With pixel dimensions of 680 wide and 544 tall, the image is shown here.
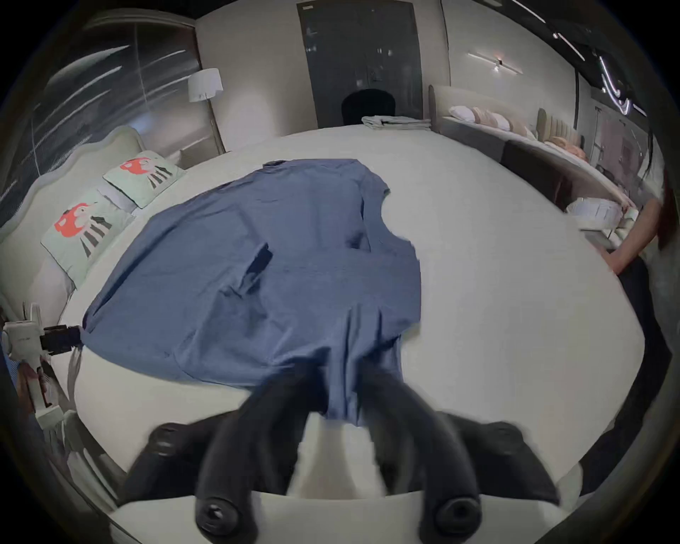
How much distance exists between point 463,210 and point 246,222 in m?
0.328

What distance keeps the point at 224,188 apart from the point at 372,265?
1.466ft

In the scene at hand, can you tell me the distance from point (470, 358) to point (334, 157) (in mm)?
527

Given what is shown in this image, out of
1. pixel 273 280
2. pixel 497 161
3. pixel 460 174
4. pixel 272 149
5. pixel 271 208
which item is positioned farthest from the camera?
pixel 497 161

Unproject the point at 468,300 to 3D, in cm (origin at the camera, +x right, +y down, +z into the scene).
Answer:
(11.7, 2.5, 15.9)

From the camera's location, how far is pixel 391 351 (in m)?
0.128

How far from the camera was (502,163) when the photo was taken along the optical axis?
3.723 feet

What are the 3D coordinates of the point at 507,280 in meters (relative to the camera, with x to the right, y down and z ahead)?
(0.177, 0.008, 0.165)

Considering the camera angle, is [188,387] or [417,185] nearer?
[188,387]

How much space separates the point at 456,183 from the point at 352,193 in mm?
210

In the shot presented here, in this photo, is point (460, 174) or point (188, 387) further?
point (460, 174)

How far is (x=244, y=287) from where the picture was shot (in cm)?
17.5

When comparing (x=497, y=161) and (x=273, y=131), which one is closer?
(x=497, y=161)

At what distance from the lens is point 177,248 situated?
0.905 ft

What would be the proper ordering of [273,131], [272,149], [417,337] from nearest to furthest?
[417,337] < [272,149] < [273,131]

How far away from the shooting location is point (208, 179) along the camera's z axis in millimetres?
583

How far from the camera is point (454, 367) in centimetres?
12.3

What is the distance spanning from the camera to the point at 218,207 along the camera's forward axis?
0.347 m

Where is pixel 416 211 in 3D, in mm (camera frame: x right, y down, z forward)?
(106, -84, 257)

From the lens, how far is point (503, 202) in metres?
0.269

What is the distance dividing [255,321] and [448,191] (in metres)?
0.343

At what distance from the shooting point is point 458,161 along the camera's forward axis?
413mm

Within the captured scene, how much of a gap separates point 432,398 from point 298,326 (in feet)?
0.351
